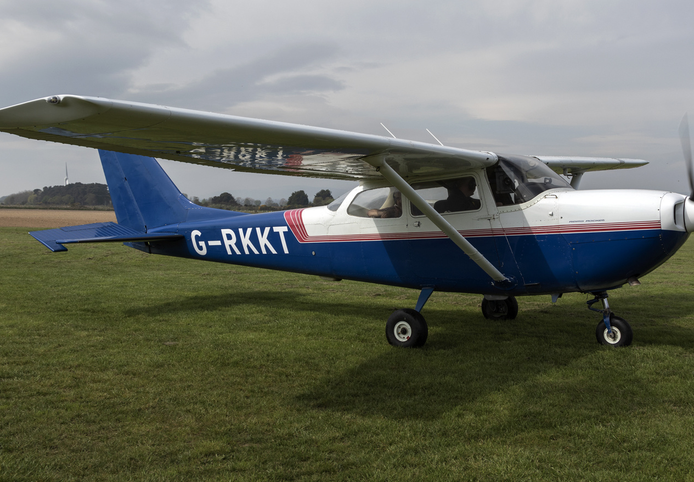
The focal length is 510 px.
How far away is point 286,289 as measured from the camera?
37.2 ft

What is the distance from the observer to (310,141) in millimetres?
4747

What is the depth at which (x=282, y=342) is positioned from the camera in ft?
21.8

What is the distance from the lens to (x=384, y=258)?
7.11 meters

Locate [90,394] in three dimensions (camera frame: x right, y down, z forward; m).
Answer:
(-2.37, 1.42, 4.73)

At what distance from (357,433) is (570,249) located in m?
3.50

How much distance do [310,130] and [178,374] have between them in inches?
113

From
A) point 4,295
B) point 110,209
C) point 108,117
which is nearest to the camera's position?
point 108,117

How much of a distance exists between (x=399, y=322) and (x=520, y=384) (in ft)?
6.29

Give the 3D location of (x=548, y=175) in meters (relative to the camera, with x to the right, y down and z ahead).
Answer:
(2.57, -0.84, 6.41)

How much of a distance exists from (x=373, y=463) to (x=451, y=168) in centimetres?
390

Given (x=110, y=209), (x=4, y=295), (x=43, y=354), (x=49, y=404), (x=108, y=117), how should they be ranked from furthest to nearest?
(x=110, y=209) > (x=4, y=295) > (x=43, y=354) > (x=49, y=404) > (x=108, y=117)

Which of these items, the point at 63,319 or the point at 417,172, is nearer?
the point at 417,172

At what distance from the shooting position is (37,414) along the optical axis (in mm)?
4254

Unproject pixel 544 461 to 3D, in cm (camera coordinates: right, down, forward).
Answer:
(133, 149, 342)

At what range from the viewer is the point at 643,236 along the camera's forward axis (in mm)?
5513

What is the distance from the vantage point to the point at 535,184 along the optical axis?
623 cm

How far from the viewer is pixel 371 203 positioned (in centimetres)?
718

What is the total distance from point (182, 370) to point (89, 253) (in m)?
15.3

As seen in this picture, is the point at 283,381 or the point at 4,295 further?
the point at 4,295

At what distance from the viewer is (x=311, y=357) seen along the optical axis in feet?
19.7

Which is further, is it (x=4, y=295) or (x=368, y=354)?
(x=4, y=295)

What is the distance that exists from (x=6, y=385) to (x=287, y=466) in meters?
3.27
